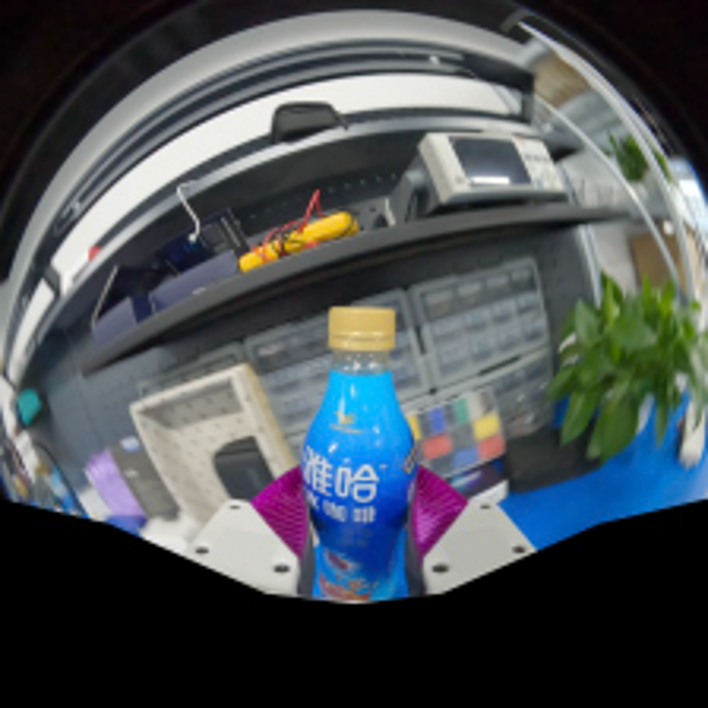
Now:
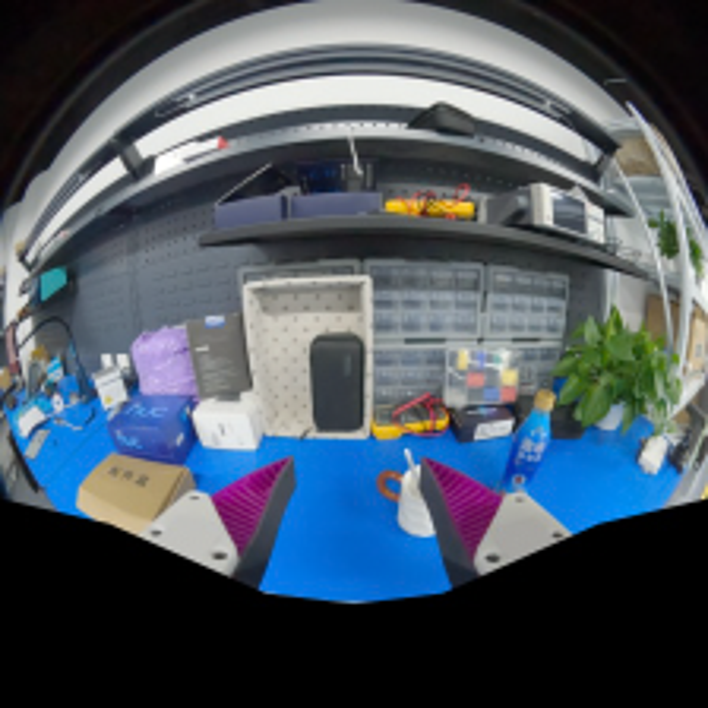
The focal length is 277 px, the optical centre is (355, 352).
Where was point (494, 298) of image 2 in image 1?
[434, 329]
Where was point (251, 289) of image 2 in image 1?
[137, 411]
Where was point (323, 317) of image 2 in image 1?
[223, 422]
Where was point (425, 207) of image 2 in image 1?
[281, 246]
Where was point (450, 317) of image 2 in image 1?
hidden
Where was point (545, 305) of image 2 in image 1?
[512, 308]
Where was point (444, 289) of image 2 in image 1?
hidden
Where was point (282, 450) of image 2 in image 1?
hidden
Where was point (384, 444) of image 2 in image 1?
hidden
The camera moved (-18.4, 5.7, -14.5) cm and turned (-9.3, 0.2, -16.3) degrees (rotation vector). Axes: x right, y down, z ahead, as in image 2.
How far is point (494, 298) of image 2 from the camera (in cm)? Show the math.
In image 1: (434, 329)
Lens distortion: too large to triangulate
Estimated depth ≈ 59.4 cm
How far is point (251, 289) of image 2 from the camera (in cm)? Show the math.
In image 1: (137, 411)
Lens distortion: too large to triangulate
Estimated depth ≈ 51.2 cm
